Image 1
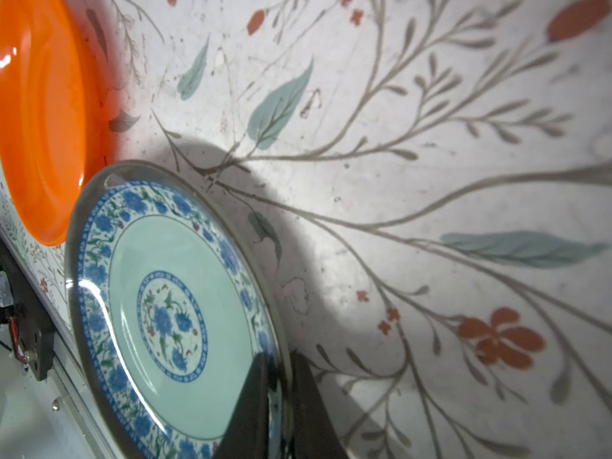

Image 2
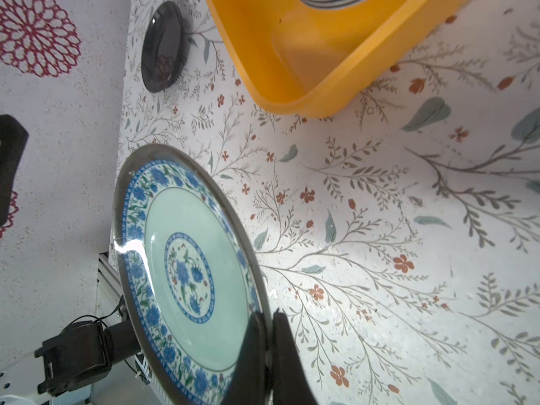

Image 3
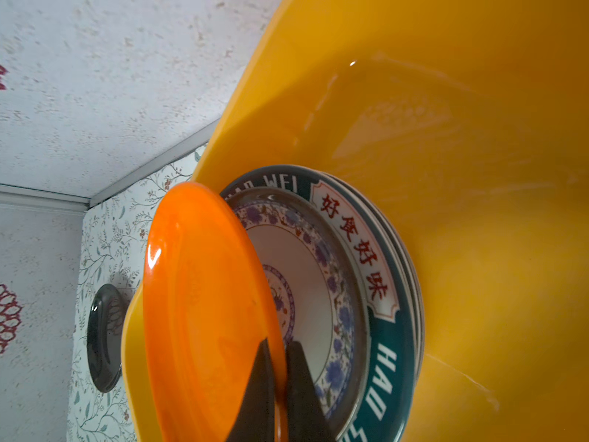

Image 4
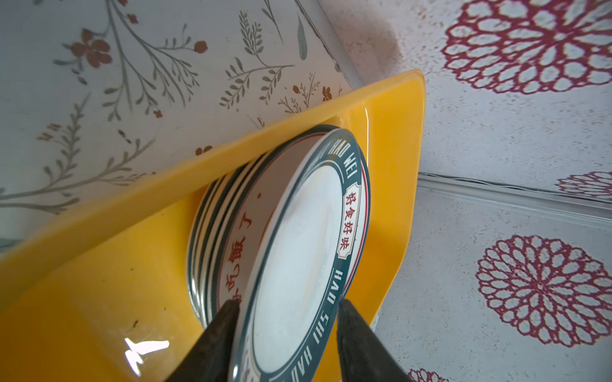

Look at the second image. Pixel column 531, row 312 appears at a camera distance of 14.7 centimeters.
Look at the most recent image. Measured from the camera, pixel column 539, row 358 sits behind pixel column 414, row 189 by 16.4 centimeters.
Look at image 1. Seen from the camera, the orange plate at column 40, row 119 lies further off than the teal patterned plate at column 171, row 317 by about 4.3 centimeters.
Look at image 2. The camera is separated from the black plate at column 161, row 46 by 42.5 centimeters.
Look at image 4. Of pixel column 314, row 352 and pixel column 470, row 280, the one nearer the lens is pixel column 314, row 352.
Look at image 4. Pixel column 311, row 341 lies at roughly 18.5 centimeters from the camera.
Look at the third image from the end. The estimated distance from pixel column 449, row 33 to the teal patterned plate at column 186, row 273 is 25.4 centimeters.
